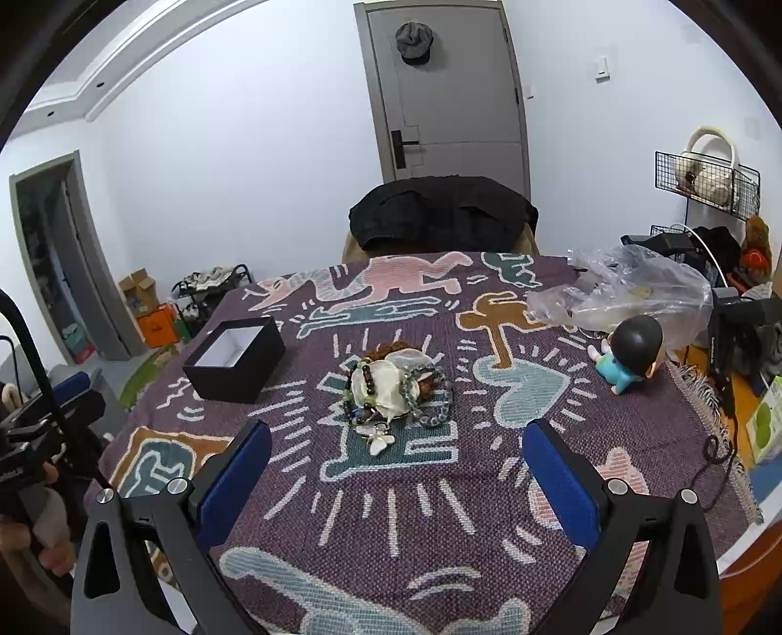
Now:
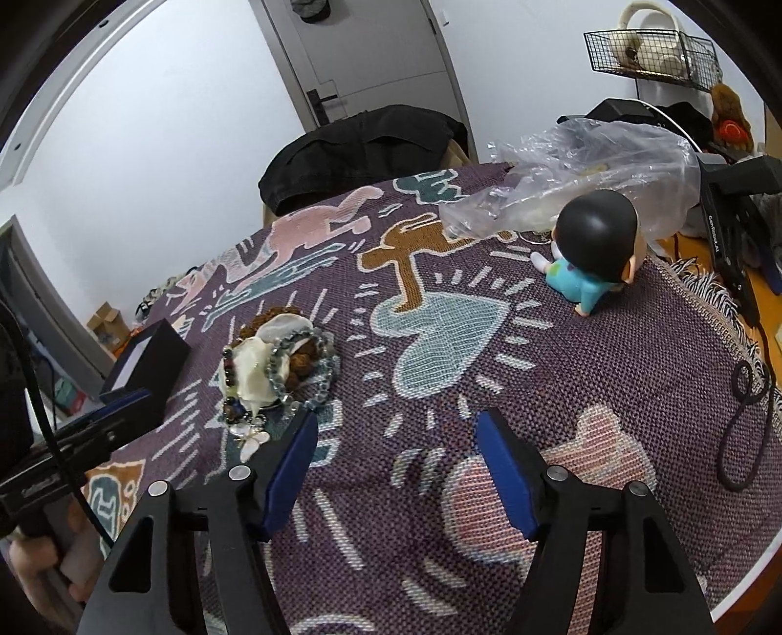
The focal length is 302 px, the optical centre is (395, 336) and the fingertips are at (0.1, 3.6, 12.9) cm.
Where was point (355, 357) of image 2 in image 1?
[464, 394]
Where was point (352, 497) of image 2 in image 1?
[469, 486]
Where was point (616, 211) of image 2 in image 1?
[651, 332]
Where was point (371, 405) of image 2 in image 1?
[479, 428]
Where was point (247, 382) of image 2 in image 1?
[389, 395]
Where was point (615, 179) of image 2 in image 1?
[654, 307]
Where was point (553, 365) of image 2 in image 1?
[596, 420]
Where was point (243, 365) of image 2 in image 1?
[380, 381]
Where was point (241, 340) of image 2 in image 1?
[371, 360]
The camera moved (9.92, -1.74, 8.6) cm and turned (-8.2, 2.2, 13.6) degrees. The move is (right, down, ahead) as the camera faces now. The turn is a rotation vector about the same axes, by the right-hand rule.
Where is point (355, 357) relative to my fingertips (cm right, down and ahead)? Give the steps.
Same point in image 1: (464, 394)
Lens distortion: small
With the camera's turn undone = (464, 394) rotated by (8.2, -2.2, -13.6) degrees = (458, 334)
Disparity in x = 458 - 355 = 103 px
Pixels from centre = 458 - 395 = 63 px
Depth = (focal length · move right - pixels from centre · move ahead) / disparity = (302 · 9.92 - 63 · 8.6) / 103 = (2995.84 - 541.8) / 103 = 2454.04 / 103 = 23.8 cm
Right of the camera = (x - centre x) · depth / focal length = (355 - 395) · 23.8 / 302 = -3.2 cm
Down from the camera = (y - centre y) · depth / focal length = (357 - 336) · 23.8 / 302 = 1.7 cm
Offset = (right, down, depth) - fingertips = (-3.2, 1.7, 23.8) - (0.1, 3.6, 12.9) = (-3.3, -1.9, 10.9) cm
Is that point where the fingertips would close? no
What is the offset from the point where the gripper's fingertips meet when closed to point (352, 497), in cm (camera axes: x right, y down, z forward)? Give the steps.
Same point in image 1: (469, 486)
Lens distortion: too large to triangulate
Estimated depth ≈ 15.2 cm
Right of the camera ≈ -2.5 cm
Down from the camera ≈ 9.1 cm
Offset = (right, down, depth) - fingertips = (-2.5, 9.1, 15.2) - (0.1, 3.6, 12.9) = (-2.6, 5.5, 2.3) cm
Is that point where the fingertips would close? no
